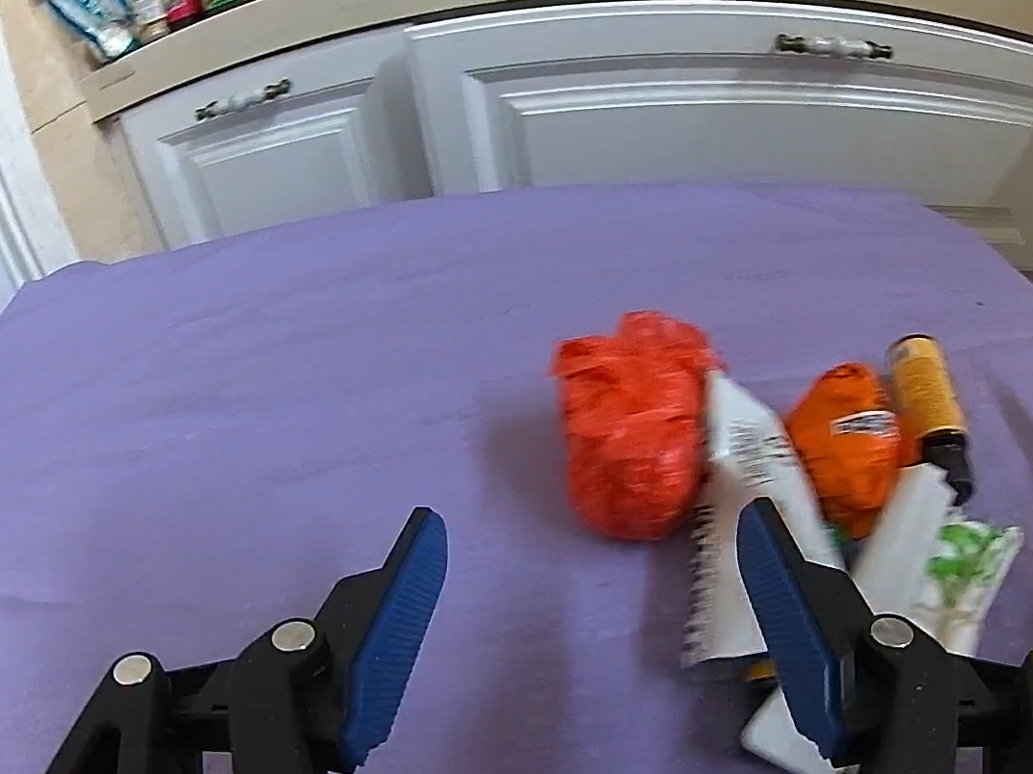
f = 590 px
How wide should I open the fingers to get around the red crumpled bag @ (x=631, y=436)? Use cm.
4.1 centimetres
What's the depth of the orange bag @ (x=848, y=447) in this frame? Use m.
0.159 metres
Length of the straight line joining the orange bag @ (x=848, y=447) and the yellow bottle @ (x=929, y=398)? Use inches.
2.2 inches
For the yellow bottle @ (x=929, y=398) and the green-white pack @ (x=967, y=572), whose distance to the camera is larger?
The yellow bottle
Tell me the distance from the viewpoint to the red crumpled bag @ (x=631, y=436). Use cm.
16.0 centimetres
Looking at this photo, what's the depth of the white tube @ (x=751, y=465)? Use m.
0.158 metres
